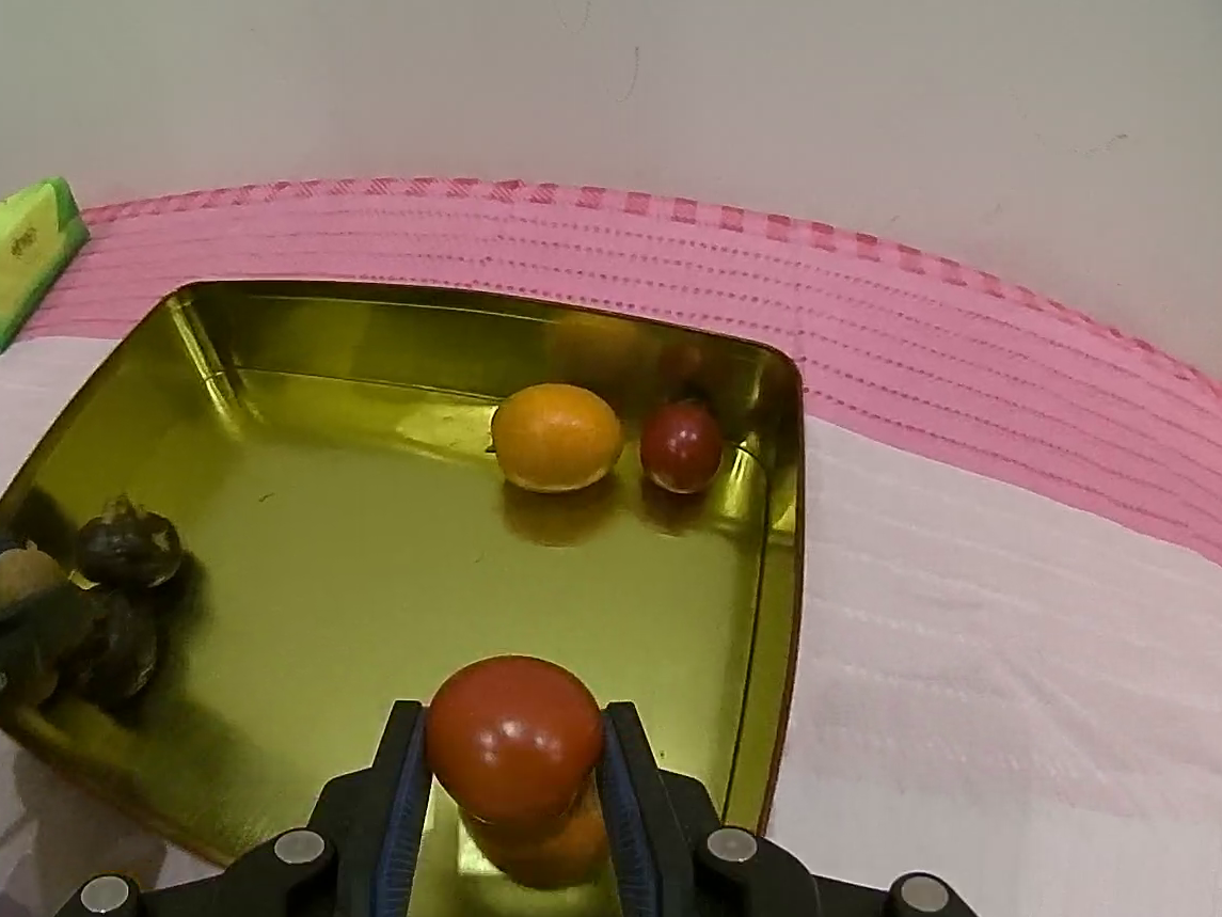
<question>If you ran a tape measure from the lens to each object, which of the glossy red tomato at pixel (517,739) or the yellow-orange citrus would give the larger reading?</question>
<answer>the yellow-orange citrus</answer>
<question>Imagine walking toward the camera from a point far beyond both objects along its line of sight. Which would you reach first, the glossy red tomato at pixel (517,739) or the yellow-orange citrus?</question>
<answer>the yellow-orange citrus</answer>
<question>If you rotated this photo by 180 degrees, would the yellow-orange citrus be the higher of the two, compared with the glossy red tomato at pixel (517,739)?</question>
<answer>no</answer>
